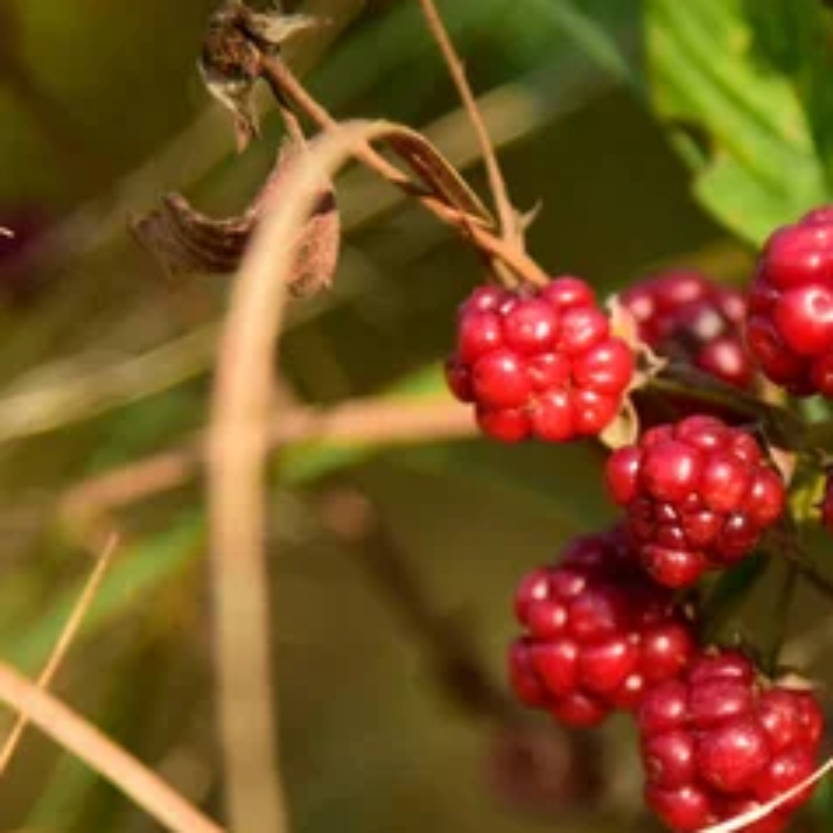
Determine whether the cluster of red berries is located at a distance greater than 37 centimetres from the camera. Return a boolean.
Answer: false
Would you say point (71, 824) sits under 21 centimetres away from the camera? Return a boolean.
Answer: false
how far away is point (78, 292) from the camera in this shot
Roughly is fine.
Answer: 37 centimetres
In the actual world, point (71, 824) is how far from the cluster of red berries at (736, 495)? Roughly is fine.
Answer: 13 centimetres
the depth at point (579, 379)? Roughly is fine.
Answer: 22 centimetres
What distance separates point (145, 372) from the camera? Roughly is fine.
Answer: 35 centimetres
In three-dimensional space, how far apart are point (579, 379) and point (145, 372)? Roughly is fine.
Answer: 14 centimetres
